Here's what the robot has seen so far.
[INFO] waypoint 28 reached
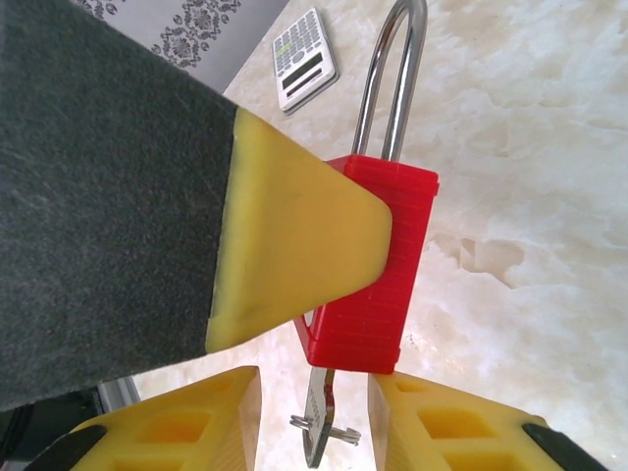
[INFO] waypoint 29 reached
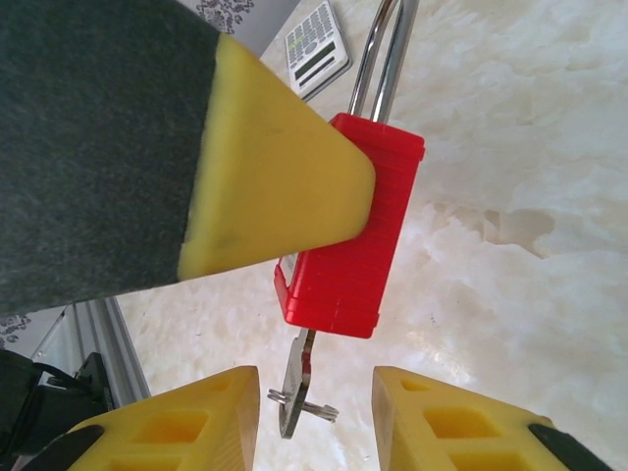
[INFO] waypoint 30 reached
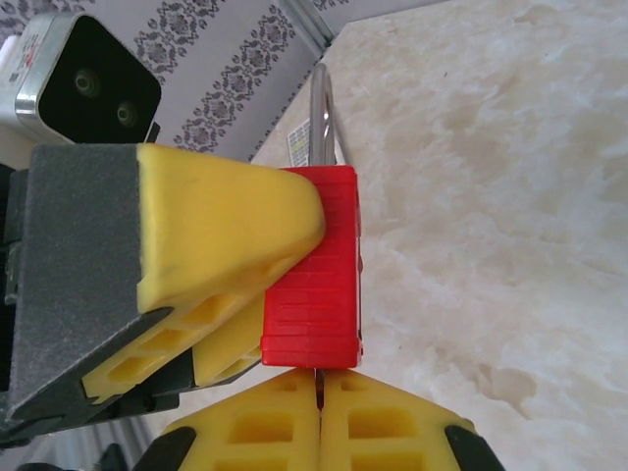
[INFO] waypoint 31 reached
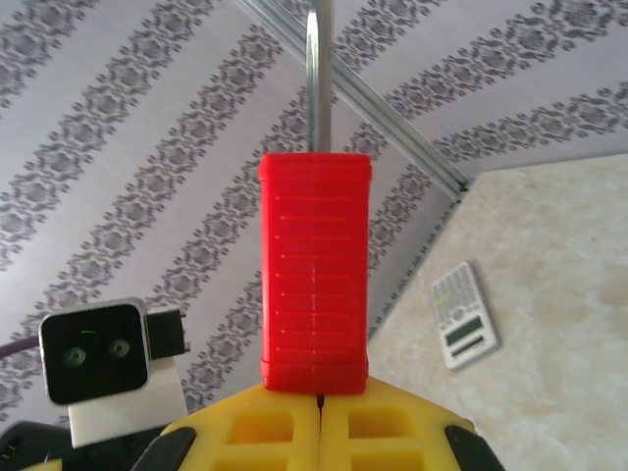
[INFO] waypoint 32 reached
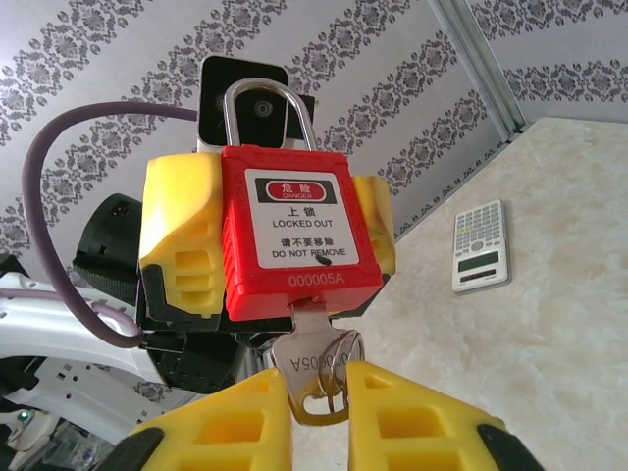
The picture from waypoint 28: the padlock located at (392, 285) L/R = right
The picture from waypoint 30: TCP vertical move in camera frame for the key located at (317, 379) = up
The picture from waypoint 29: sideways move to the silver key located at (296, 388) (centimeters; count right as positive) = -0.5
